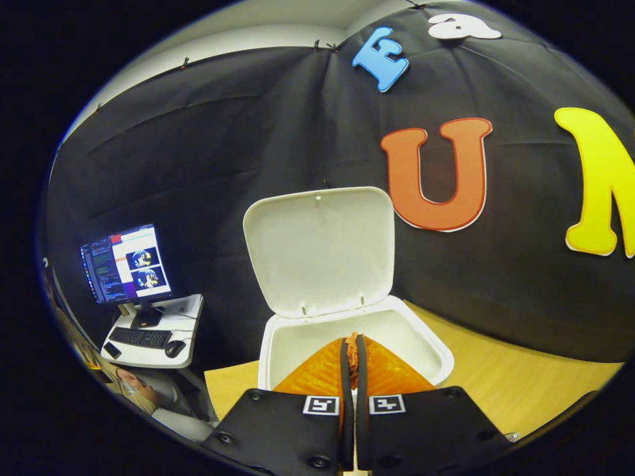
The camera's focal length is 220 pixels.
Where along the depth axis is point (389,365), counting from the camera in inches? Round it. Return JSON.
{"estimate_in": 3}
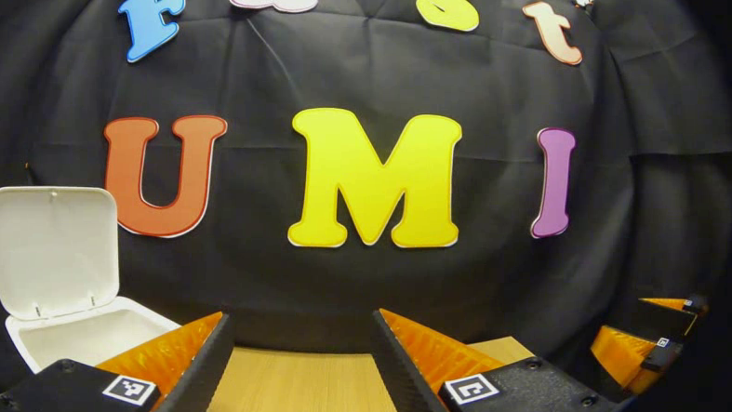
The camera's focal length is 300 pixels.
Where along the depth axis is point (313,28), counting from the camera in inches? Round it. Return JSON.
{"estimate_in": 21}
